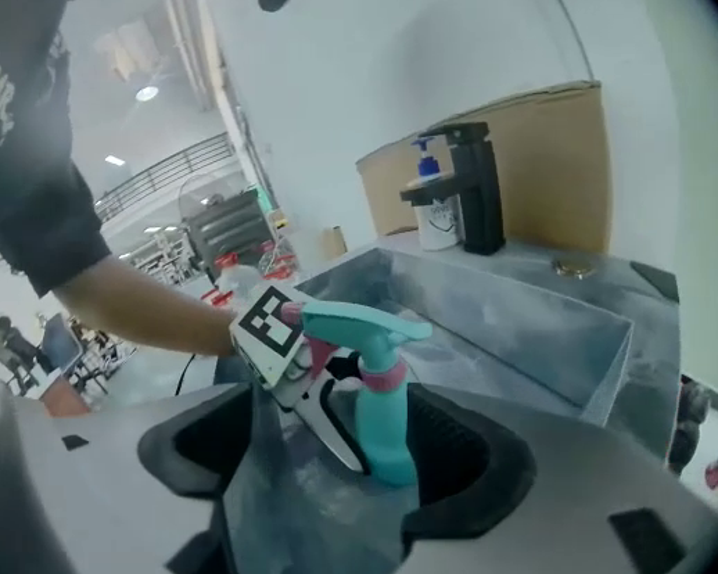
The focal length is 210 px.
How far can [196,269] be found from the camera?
13.643ft

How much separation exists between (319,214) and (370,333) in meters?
1.201

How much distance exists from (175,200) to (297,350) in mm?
6448

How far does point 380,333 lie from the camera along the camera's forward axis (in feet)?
0.408

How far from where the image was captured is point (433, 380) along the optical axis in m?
0.290

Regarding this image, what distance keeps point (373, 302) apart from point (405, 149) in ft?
1.194

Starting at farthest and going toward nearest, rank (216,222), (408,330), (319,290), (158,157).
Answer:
1. (158,157)
2. (216,222)
3. (319,290)
4. (408,330)

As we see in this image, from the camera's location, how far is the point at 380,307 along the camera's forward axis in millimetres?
470

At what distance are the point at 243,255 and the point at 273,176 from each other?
1.119 m

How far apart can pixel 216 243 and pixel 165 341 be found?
1212 mm

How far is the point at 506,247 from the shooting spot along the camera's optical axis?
27.5 cm

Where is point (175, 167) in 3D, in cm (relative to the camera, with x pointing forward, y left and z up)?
(368.4, 463.3, 312.0)

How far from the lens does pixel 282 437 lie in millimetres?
249

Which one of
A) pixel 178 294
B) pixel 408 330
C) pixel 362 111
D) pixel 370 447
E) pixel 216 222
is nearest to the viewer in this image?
pixel 408 330

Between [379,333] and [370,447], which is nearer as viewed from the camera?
[379,333]

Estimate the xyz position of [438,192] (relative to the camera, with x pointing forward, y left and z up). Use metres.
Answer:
(0.197, -0.082, 0.094)

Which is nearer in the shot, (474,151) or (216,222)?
(474,151)

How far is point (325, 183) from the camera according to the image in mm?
924

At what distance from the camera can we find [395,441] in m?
0.144

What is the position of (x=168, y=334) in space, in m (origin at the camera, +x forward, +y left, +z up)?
(0.176, 0.211, -0.056)

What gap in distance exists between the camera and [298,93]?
691 mm

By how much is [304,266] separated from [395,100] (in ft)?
3.117

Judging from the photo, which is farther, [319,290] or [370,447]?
[319,290]
